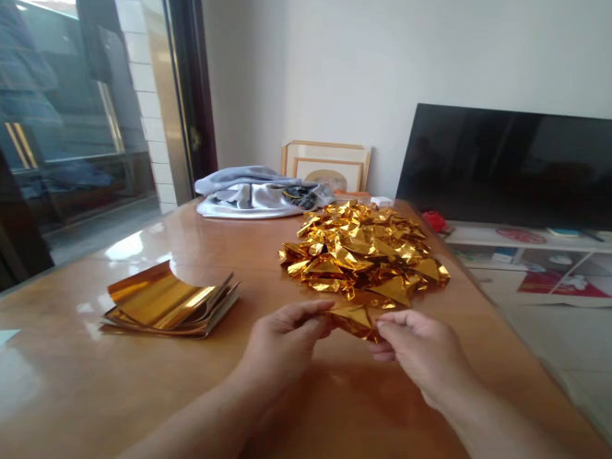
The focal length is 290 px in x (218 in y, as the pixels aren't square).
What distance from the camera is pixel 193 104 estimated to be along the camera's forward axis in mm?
1313

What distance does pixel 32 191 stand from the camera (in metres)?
1.10

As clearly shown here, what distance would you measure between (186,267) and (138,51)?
54.23 inches

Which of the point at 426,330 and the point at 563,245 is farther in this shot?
the point at 563,245

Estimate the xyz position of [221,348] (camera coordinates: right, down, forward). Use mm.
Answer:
(-111, 214, 426)

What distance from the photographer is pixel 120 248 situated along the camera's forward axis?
2.86m

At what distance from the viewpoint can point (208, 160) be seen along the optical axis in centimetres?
152.4

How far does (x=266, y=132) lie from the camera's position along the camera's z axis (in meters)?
1.63

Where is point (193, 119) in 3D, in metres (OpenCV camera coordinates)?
(-0.484, -0.645, 1.344)

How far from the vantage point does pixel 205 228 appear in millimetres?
1661

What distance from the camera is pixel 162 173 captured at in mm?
1582

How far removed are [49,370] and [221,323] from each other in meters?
0.19

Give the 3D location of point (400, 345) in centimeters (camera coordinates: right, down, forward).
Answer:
(9.9, 15.9, 29.9)

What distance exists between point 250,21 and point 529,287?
2.27 metres

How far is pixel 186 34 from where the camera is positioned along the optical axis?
1162 millimetres

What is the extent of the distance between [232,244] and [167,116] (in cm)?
84.4

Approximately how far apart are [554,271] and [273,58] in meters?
2.20

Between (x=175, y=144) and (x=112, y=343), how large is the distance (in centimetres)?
127.2

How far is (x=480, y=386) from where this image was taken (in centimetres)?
24.9

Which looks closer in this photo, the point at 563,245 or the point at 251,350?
the point at 251,350
